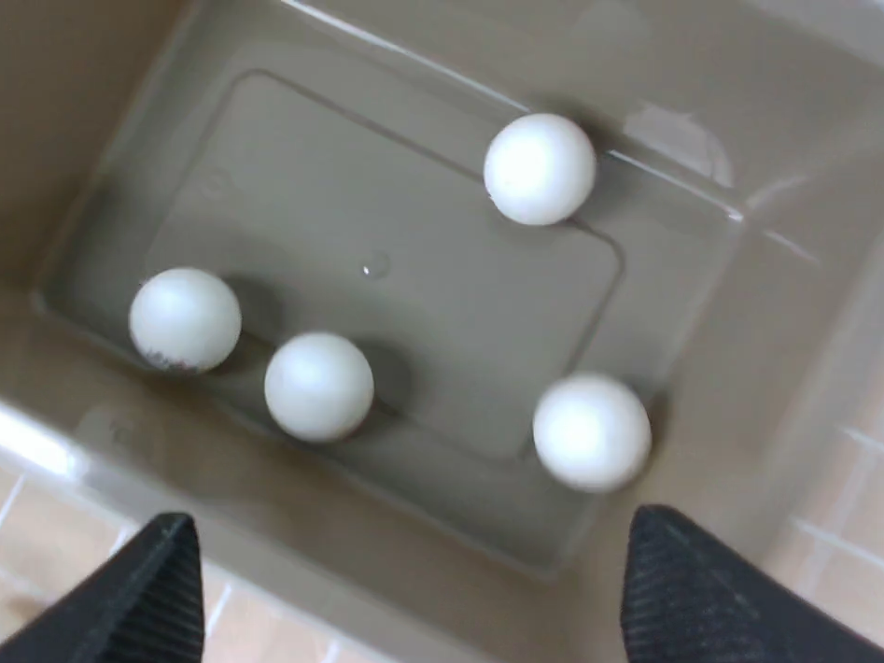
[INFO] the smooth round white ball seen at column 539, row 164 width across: 0.039 meters
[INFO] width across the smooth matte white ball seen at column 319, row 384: 0.038 meters
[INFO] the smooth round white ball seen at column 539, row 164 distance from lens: 0.296 meters
